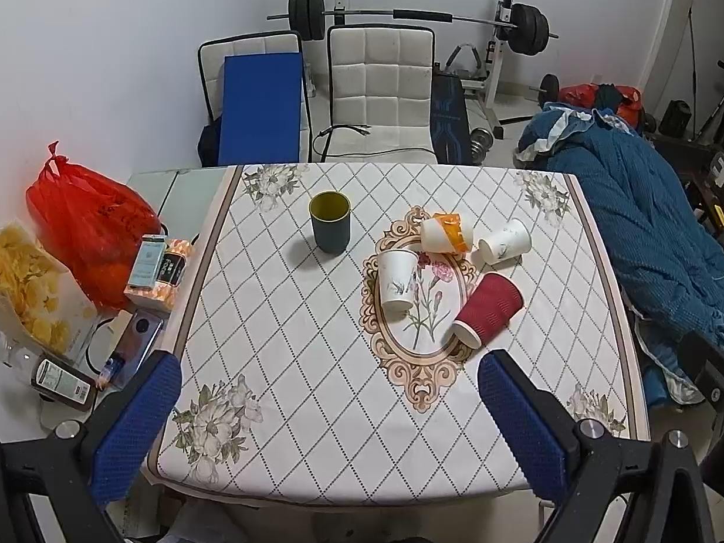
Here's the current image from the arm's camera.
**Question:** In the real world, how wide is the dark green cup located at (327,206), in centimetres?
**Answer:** 6.3

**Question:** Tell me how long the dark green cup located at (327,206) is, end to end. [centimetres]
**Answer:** 11.1

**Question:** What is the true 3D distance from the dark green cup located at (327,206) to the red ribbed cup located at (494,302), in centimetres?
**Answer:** 32.3

